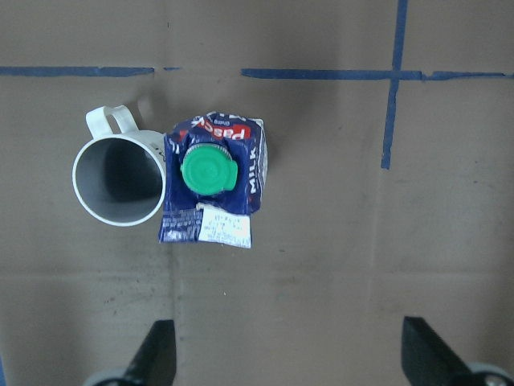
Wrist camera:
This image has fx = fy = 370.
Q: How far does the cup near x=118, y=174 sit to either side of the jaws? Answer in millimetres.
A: left: 166 millimetres
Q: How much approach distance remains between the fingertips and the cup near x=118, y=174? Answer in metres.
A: about 0.248 metres
